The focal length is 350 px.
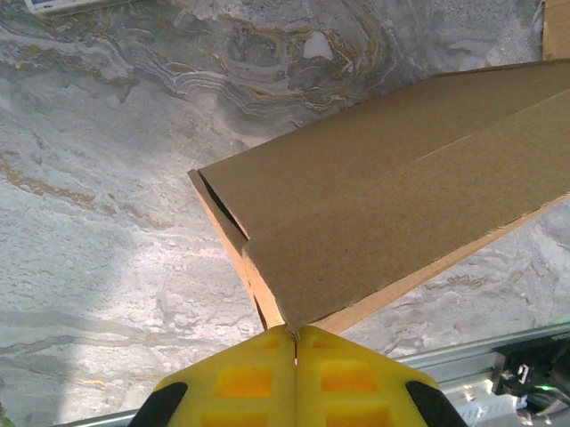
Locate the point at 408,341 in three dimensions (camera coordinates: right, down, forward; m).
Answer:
(0.125, 0.134, 0.365)

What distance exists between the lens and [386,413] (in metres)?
0.06

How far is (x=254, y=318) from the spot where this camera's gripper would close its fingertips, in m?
0.22

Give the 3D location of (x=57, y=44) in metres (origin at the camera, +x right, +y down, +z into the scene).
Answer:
(-0.134, -0.098, 0.200)

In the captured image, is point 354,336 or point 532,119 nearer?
point 532,119

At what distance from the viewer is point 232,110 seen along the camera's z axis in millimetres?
239

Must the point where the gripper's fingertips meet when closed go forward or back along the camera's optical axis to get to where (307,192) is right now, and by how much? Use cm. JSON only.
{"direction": "forward", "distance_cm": 2.4}

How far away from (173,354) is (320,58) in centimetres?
26.0

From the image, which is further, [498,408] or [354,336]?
[498,408]

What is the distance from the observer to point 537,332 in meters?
0.43

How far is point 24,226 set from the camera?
0.23 metres

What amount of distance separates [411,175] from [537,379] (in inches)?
19.34

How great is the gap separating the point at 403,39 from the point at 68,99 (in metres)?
0.23

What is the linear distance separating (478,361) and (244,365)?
439 millimetres

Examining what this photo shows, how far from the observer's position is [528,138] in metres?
0.11

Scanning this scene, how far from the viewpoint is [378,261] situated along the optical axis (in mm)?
86

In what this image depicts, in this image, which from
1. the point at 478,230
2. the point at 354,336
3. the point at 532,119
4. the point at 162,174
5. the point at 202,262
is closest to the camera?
the point at 478,230

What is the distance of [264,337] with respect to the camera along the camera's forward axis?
81mm

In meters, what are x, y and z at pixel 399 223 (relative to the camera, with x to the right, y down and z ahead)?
(0.029, 0.003, 0.093)

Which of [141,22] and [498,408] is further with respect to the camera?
[498,408]

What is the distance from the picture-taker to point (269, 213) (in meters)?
0.11

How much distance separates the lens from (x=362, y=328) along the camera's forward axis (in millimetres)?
340

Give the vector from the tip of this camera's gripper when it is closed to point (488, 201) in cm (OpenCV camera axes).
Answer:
(5.3, -3.8, 0.2)

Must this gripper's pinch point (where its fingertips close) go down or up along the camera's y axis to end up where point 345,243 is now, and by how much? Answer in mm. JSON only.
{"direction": "up", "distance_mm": 27}

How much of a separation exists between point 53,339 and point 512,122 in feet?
1.02

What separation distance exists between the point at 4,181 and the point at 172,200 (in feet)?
0.33

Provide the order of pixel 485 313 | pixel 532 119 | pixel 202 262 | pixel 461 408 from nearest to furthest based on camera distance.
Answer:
pixel 532 119 → pixel 202 262 → pixel 485 313 → pixel 461 408
